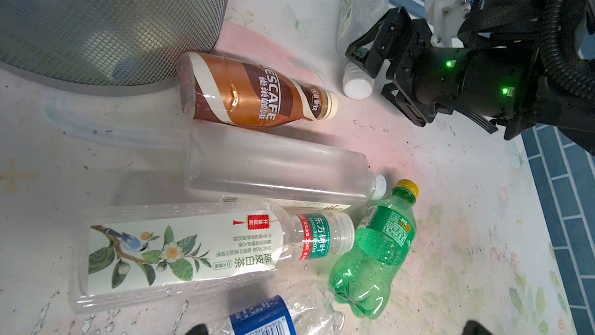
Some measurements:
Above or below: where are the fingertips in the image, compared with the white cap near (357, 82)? below
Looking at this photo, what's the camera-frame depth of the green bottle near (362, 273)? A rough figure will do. 10 inches
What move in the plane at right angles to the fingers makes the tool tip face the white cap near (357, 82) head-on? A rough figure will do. right by 1 inch and up by 2 inches
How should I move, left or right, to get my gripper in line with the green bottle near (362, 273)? right
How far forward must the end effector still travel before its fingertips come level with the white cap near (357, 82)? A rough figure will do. 12 inches
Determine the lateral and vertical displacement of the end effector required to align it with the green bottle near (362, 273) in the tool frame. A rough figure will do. right by 1 inch and down by 4 inches
